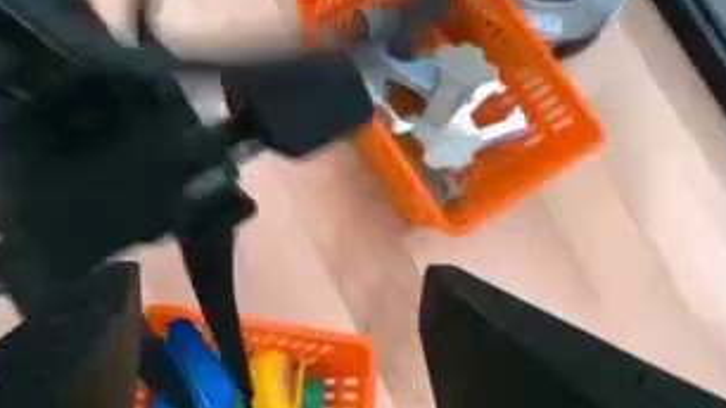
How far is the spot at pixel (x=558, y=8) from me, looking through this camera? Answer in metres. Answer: It's about 0.478 metres away.
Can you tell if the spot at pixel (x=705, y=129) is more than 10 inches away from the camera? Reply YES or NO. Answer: YES
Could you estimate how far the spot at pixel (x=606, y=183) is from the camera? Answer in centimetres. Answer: I'd say 50.1 centimetres.
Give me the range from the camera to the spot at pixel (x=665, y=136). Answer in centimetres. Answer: I'd estimate 52.3 centimetres.
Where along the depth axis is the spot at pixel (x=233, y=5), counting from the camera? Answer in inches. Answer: Around 17.8 inches.
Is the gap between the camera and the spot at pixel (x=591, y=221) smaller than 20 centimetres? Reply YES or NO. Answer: NO
